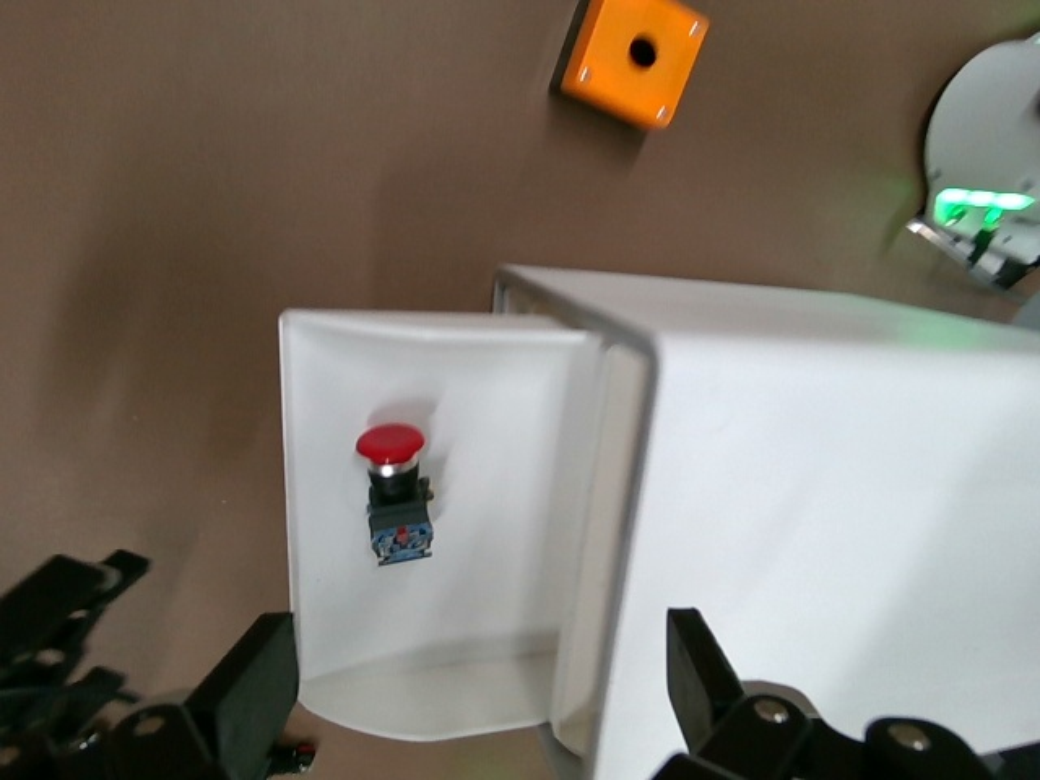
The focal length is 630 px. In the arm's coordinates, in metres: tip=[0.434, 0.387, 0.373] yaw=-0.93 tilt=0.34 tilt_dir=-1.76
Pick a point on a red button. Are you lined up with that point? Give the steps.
Red button: pixel (387, 446)
Where the gripper would land: (417, 385)
Offset right in the image ≈ -0.019 m
Offset up in the image ≈ -0.015 m
Image right, in the arm's axes = (cos(yaw), sin(yaw)) = (cos(-0.93), sin(-0.93)) = (0.598, -0.802)
Image up, in the arm's axes = (-sin(yaw), cos(yaw)) = (0.802, 0.598)
Move = offset right × image right + offset up × image up = -0.019 × (0.598, -0.802) + (-0.015) × (0.802, 0.598) = (-0.023, 0.006) m
New position = tip + move = (0.434, 0.387) + (-0.023, 0.006) = (0.411, 0.393) m
Distance to move = √((-0.023)² + 0.006²) = 0.024 m
Lined up (within 0.02 m)? 0.024 ≥ 0.02, so no
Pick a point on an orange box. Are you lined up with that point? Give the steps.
Orange box: pixel (637, 47)
Where the gripper would land: (417, 385)
Offset right in the image ≈ 0.176 m
Offset up in the image ≈ 0.181 m
Image right, in the arm's axes = (cos(yaw), sin(yaw)) = (cos(-0.93), sin(-0.93)) = (0.598, -0.802)
Image up, in the arm's axes = (-sin(yaw), cos(yaw)) = (0.802, 0.598)
Move = offset right × image right + offset up × image up = 0.176 × (0.598, -0.802) + 0.181 × (0.802, 0.598) = (0.250, -0.033) m
New position = tip + move = (0.434, 0.387) + (0.250, -0.033) = (0.684, 0.354) m
Distance to move = √(0.250² + (-0.033)²) = 0.252 m
Lined up (within 0.02 m)? 0.252 ≥ 0.02, so no
